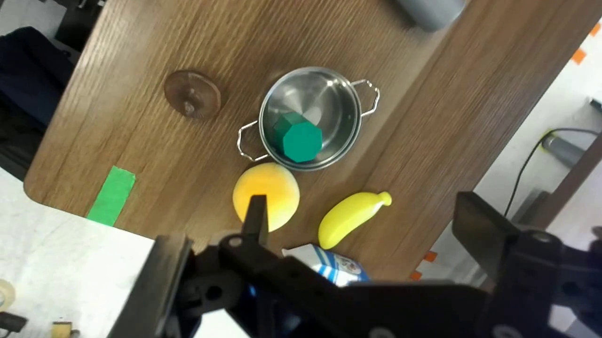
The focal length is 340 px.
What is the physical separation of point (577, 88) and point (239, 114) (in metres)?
1.454

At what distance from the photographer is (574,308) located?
0.115 m

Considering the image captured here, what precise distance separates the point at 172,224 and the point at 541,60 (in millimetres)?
438

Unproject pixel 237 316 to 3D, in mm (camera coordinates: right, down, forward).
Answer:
(-21, 48, 112)

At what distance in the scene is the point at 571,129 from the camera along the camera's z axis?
1.338 metres

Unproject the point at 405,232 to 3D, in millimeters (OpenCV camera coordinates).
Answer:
(130, 77, 431)

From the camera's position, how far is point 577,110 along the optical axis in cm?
131.2

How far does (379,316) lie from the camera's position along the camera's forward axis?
0.074 metres

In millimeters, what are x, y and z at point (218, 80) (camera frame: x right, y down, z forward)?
(-73, -79, 303)

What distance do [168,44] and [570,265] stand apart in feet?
0.961

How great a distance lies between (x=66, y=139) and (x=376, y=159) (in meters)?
0.293

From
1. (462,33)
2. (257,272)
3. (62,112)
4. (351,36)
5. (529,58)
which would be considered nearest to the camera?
(257,272)

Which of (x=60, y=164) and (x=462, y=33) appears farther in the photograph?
(x=462, y=33)

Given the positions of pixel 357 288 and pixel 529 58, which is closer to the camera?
pixel 357 288

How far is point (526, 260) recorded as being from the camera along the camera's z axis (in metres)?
0.097

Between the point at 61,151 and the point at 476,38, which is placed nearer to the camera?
the point at 61,151

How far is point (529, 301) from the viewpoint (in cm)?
8.0

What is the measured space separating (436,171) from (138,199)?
325 millimetres

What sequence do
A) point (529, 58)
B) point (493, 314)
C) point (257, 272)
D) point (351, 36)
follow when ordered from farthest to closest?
point (529, 58), point (351, 36), point (257, 272), point (493, 314)

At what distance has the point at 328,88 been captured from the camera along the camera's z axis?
32.5cm

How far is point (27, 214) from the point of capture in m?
1.007

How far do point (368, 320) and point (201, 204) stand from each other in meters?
0.293

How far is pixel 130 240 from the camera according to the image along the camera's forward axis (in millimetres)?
1119
